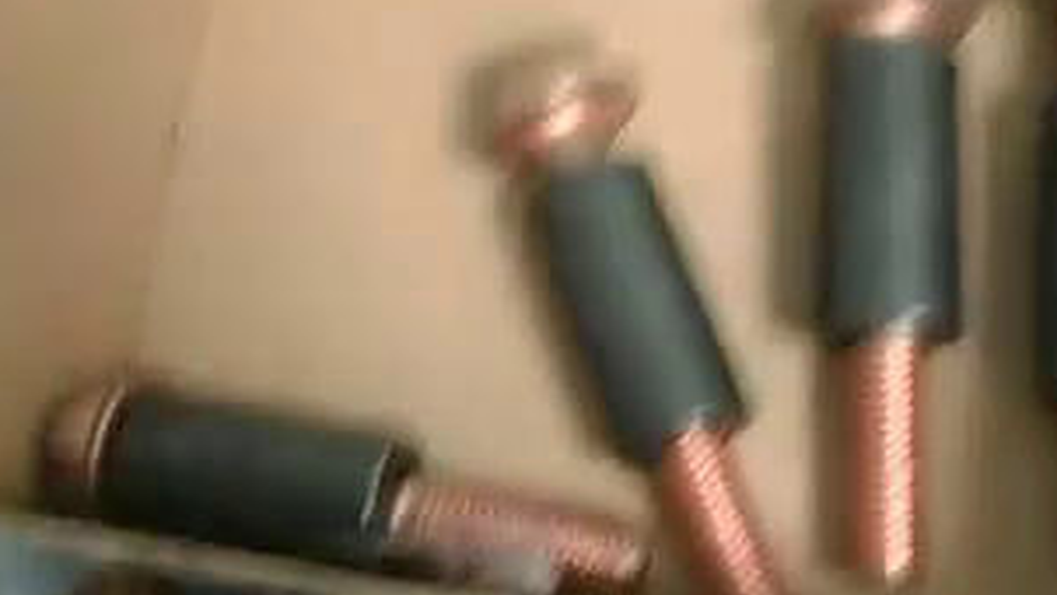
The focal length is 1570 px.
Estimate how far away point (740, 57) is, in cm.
20.3
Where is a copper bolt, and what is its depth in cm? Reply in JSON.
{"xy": [554, 551], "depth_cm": 18.6}
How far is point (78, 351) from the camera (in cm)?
20.0
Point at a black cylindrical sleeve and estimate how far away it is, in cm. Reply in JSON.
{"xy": [642, 323], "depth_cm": 18.2}
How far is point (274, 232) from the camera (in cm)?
21.1
